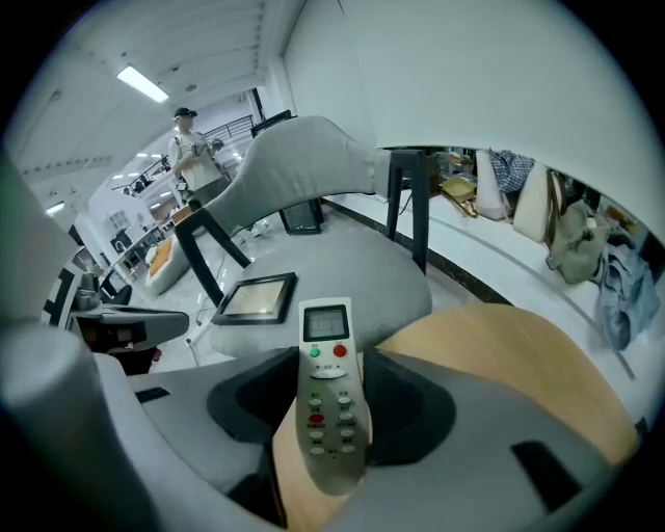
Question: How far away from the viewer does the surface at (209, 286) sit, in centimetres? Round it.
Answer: It's 31 centimetres away.

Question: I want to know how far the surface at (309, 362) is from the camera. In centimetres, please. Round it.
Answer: Approximately 10 centimetres.

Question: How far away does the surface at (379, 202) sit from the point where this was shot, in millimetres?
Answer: The surface at (379, 202) sits about 1027 millimetres away.

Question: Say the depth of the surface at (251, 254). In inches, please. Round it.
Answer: Estimated at 56 inches.

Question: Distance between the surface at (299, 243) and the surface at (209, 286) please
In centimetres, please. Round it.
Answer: The distance is about 27 centimetres.

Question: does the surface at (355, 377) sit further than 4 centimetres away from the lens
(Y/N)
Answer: Y

